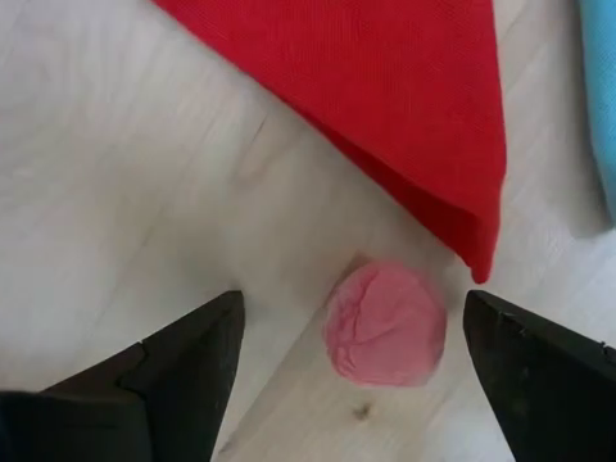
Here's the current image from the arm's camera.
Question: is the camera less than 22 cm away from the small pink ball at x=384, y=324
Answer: yes

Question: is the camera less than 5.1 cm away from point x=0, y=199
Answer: no

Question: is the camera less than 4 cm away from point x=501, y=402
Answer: no

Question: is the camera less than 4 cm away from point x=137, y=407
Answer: no

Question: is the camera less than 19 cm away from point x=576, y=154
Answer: yes

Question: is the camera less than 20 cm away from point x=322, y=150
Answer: yes

